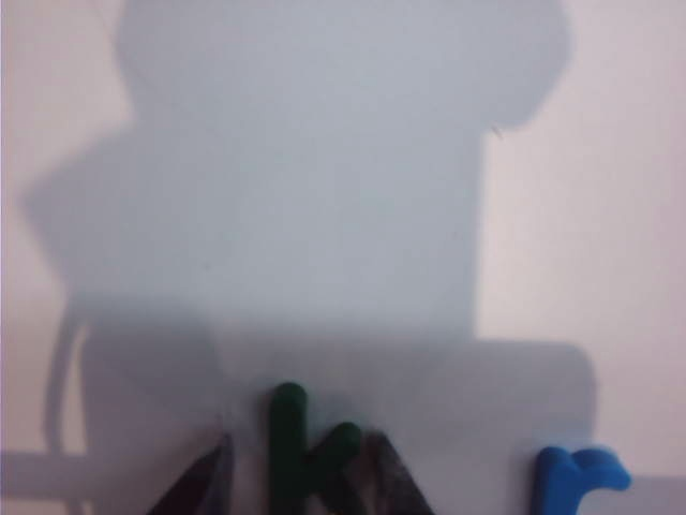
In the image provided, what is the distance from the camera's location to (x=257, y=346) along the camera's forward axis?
97 mm

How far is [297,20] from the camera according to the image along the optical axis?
8.5cm

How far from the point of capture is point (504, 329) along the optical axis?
0.309 feet

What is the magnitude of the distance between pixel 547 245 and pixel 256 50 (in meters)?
0.06

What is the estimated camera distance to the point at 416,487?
3.23 inches

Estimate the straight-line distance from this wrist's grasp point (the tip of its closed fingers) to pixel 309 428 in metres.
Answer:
0.004

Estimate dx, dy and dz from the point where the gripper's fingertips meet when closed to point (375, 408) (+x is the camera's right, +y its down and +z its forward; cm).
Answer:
(1.4, -0.7, 0.2)

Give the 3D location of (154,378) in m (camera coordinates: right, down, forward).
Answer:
(-0.039, 0.025, 0.099)

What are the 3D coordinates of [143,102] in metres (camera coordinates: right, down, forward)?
(-0.037, -0.028, 0.089)

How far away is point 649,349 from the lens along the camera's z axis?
94mm

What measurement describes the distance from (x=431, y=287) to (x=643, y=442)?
0.05 metres

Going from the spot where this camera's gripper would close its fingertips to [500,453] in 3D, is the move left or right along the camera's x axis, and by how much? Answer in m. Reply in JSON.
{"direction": "right", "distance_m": 0.039}

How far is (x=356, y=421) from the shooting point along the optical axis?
0.10m

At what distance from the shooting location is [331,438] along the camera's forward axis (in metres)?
0.10

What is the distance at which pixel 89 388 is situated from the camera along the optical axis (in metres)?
0.10

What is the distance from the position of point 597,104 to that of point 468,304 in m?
0.04

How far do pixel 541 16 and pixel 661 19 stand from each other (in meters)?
0.02

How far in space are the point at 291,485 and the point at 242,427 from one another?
0.61 inches

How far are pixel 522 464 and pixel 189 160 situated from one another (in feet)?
0.29

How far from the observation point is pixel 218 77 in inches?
3.45

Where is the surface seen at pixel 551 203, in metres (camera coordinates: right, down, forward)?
(0.037, -0.010, 0.089)
